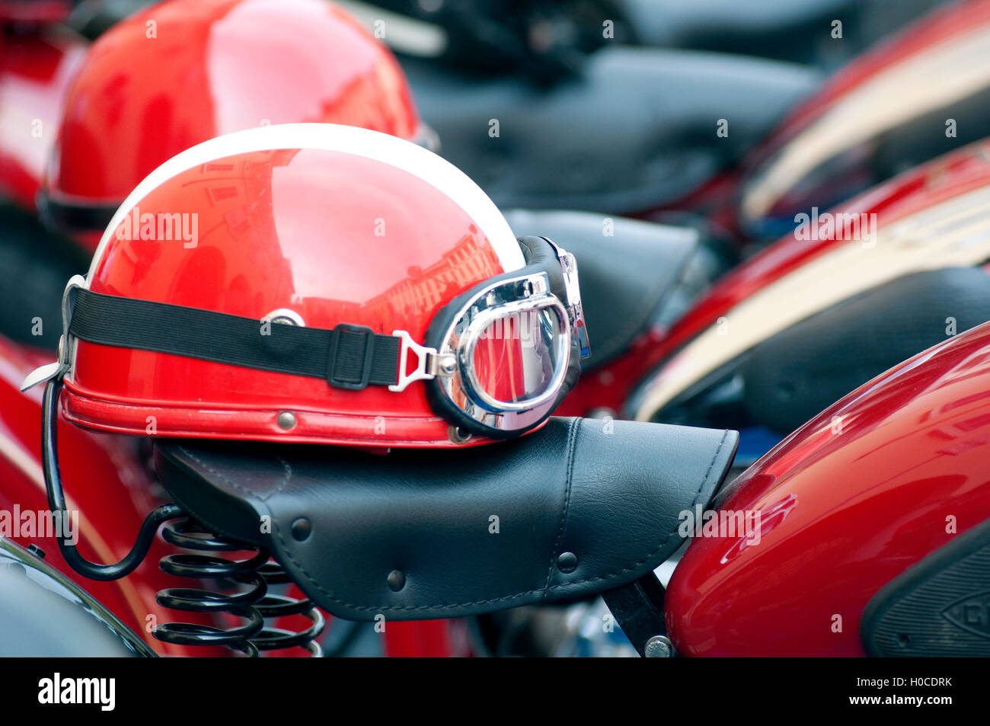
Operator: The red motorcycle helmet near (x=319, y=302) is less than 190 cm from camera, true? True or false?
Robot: true
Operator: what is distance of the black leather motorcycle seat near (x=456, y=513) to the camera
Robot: ~84.8 cm
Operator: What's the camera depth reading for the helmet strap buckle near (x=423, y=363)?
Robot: ~84.8 cm
